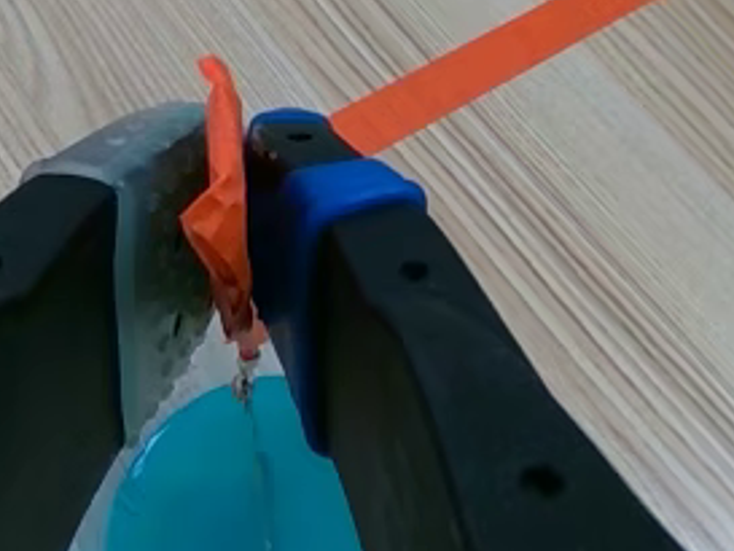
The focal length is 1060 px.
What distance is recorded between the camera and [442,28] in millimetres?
361

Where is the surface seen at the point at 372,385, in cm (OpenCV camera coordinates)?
(0.0, 0.9, 9.0)

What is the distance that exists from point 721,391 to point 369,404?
24.5cm

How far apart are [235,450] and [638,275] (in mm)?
136

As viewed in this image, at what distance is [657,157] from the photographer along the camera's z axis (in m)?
0.35

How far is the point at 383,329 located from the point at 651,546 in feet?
0.09

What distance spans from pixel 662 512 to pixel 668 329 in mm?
54

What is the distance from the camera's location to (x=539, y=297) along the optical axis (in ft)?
1.05

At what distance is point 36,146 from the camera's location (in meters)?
0.32

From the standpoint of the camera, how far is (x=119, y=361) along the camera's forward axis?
0.11 m

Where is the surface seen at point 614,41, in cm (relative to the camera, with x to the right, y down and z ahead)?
(8.7, -8.2, 36.5)

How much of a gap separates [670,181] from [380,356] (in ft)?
0.91

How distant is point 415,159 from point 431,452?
0.27 m

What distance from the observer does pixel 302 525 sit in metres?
0.27

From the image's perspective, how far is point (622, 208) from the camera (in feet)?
1.10

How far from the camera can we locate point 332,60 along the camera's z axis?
1.145 ft

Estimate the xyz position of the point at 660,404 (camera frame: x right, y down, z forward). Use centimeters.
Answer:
(8.3, 3.6, 30.9)

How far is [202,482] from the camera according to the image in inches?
10.47
